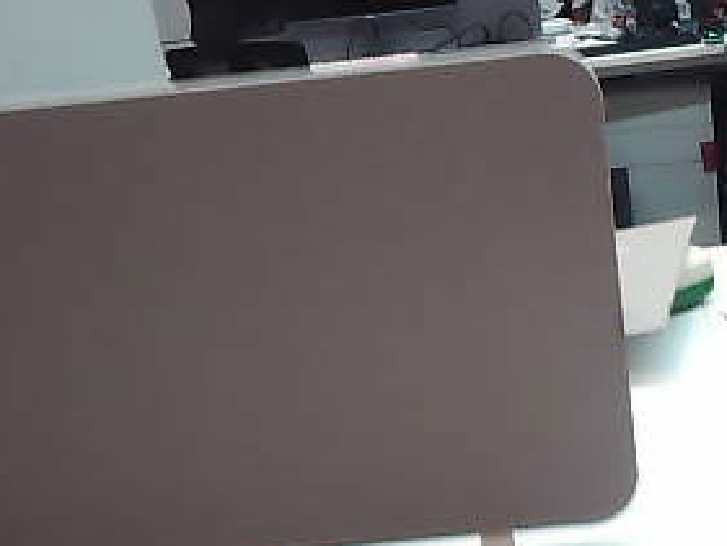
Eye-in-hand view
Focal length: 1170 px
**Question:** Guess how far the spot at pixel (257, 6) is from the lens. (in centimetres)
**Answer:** 363.5 centimetres from the camera.

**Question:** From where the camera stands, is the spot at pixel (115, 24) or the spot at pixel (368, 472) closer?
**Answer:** The spot at pixel (368, 472), it seems.

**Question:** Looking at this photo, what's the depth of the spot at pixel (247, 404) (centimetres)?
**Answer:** I'd say 78.0 centimetres.

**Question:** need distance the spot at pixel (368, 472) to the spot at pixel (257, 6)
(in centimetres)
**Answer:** Straight line: 301.6 centimetres.

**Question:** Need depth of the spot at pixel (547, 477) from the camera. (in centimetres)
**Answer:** About 77.0 centimetres.

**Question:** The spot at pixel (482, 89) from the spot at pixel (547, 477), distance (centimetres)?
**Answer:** I get 26.2 centimetres.

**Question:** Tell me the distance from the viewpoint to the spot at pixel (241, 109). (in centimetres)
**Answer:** Estimated at 71.4 centimetres.

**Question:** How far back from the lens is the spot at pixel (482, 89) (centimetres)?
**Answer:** 68.9 centimetres from the camera.

